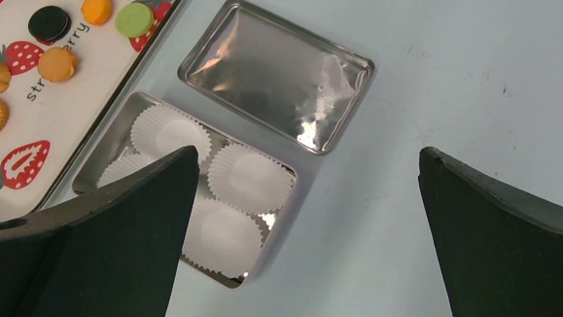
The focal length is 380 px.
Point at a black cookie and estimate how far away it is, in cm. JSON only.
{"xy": [49, 23], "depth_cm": 45.1}
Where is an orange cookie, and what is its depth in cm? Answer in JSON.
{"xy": [57, 62], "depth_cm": 42.7}
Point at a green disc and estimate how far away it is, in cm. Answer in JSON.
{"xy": [135, 18], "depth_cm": 44.6}
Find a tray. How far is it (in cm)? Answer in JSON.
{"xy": [55, 116], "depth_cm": 42.1}
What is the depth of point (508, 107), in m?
0.387
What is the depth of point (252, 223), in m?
0.343
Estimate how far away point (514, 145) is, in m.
0.375
